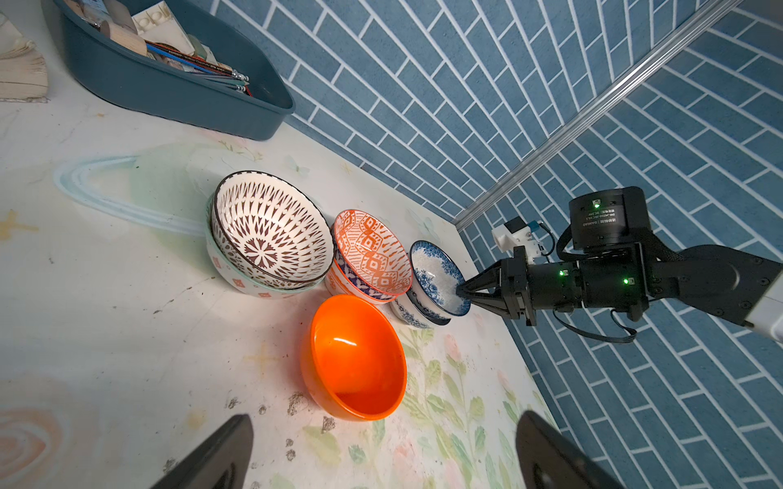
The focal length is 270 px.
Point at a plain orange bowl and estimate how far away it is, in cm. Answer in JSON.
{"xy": [355, 367], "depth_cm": 29.1}
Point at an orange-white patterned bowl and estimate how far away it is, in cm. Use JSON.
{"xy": [371, 248], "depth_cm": 37.7}
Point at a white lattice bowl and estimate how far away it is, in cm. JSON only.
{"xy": [270, 228], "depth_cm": 29.4}
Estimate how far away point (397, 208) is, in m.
0.64
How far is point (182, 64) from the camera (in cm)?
34.5
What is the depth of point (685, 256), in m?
0.26
